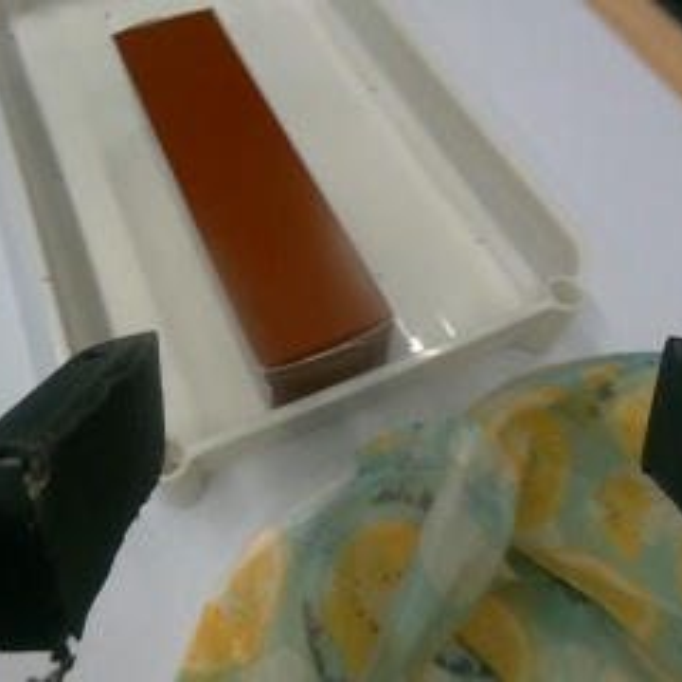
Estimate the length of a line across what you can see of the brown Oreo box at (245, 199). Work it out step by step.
Actual size: about 4.5 cm
Edge pixels: (196, 222), (305, 173)
Size in the image = sqrt((305 - 196)^2 + (222 - 173)^2) = 120 px
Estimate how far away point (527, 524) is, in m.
0.201
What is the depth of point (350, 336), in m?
0.203
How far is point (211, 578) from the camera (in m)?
0.219
